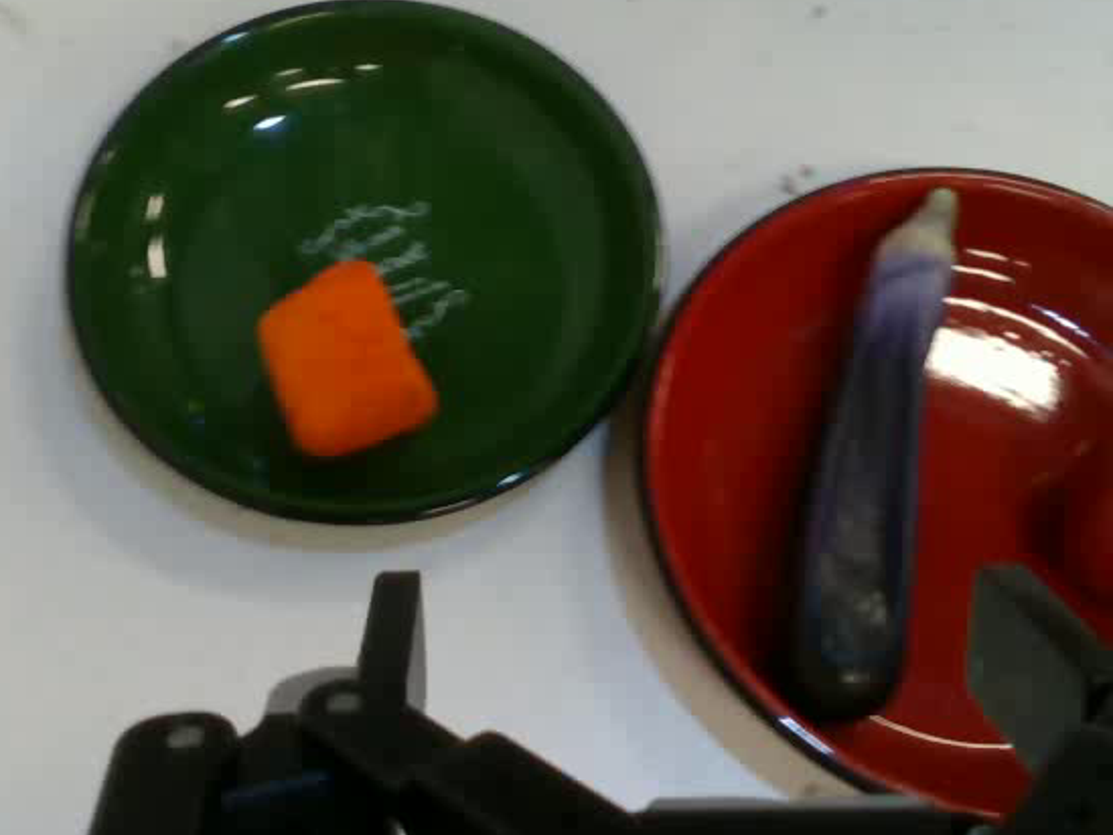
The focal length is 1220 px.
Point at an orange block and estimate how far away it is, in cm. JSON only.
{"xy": [345, 361], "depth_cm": 41.9}
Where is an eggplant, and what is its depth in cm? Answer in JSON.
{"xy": [870, 493], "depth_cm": 42.5}
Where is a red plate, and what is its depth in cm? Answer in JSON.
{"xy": [708, 414], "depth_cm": 46.1}
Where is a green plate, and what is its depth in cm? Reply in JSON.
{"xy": [485, 130], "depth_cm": 51.4}
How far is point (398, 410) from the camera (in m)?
0.420
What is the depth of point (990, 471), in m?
0.462
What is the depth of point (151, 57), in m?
0.541
